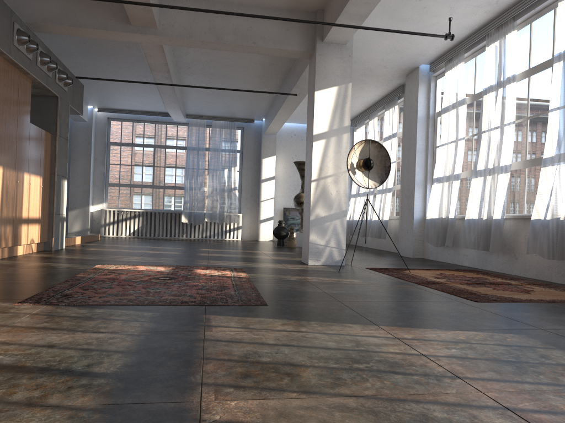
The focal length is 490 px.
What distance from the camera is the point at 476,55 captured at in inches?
336

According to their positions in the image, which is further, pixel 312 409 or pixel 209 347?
pixel 209 347

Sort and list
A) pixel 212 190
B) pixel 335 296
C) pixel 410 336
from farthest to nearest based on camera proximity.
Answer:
1. pixel 212 190
2. pixel 335 296
3. pixel 410 336

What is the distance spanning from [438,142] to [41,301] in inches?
320

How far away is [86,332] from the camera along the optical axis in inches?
107

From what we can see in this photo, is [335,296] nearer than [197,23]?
Yes

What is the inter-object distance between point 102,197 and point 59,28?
29.5ft

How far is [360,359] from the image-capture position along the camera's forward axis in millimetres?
2359

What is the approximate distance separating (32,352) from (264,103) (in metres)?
12.1

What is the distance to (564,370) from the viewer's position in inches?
90.4

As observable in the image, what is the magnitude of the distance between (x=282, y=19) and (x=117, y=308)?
15.0 ft

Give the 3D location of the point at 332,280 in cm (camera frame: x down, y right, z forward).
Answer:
(67, 34, 564)

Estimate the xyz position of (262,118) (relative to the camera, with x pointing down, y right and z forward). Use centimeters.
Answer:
(-335, -130, 1572)

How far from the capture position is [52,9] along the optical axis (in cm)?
701

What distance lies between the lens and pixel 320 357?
7.79 ft

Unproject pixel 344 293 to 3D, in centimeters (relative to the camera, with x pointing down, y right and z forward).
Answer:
(67, 38, 460)

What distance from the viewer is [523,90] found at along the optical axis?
7.22 meters

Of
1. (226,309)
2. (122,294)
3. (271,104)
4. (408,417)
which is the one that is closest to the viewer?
(408,417)

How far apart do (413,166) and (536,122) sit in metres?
3.46

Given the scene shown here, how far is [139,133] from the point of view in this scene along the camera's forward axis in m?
15.6

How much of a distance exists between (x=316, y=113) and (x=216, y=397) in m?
6.26

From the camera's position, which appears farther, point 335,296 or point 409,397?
point 335,296

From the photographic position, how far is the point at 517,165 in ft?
23.9
